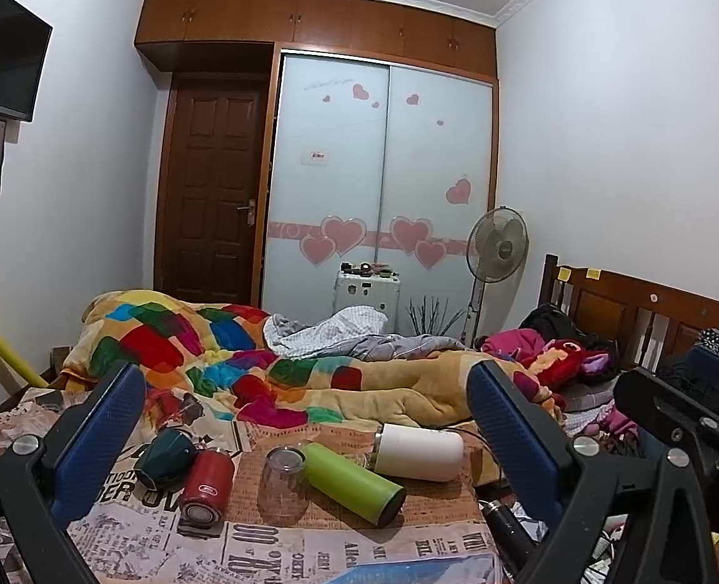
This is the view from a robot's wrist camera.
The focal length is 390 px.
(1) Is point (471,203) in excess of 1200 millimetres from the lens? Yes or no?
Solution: Yes
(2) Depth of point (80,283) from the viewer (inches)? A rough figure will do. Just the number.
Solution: 70
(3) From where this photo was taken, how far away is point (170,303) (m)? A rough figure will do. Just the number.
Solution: 1.15
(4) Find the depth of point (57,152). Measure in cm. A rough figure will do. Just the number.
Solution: 134
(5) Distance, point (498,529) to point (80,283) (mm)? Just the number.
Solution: 2251
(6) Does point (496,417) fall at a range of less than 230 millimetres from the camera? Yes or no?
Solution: Yes
